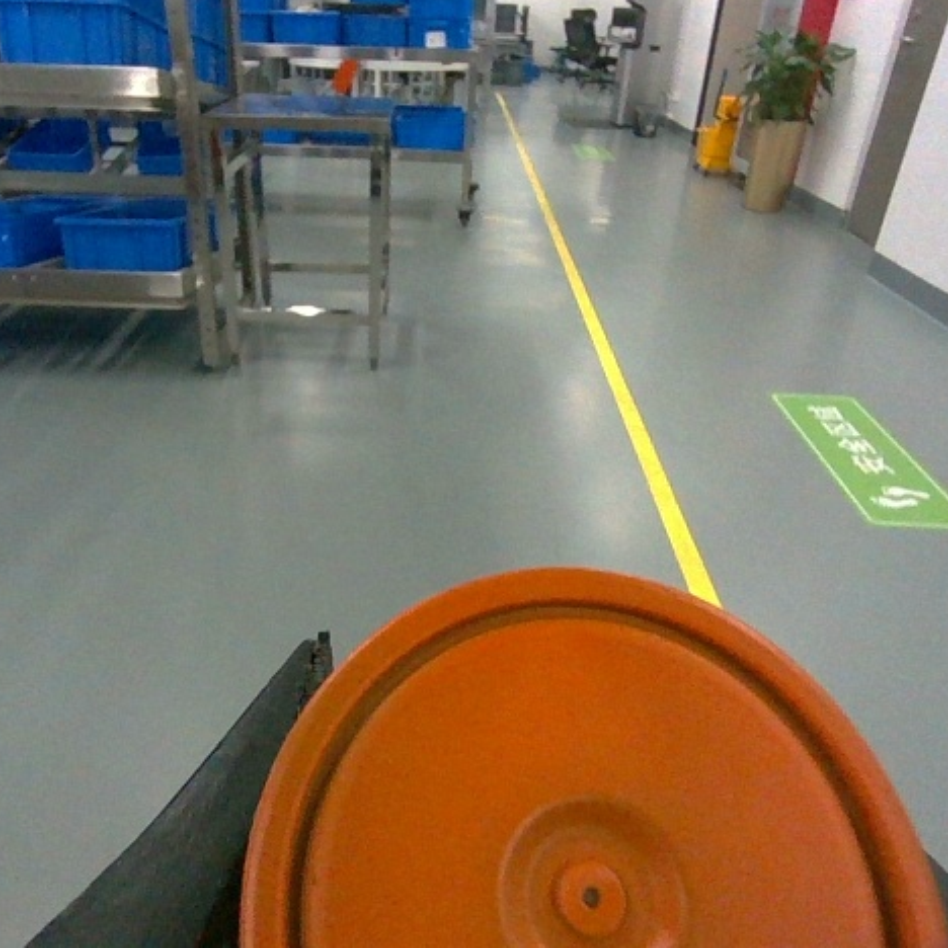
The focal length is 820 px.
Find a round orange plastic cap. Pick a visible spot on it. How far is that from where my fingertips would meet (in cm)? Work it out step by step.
Where the fingertips would meet: at (476, 665), depth ≈ 10.1 cm
Round orange plastic cap: at (566, 756), depth ≈ 6.6 cm
Forward = object depth - fingertip depth = 6.6 - 10.1 = -3.5 cm
Right of the fingertips ≈ 0.4 cm
Down from the fingertips ≈ 0.0 cm
Total distance = √(forward² + right² + down²) = √((-3.5)² + 0.4² + 0.0²) = 3.5 cm
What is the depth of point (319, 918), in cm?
7.2
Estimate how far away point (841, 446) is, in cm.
234.1
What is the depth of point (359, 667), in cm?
8.6
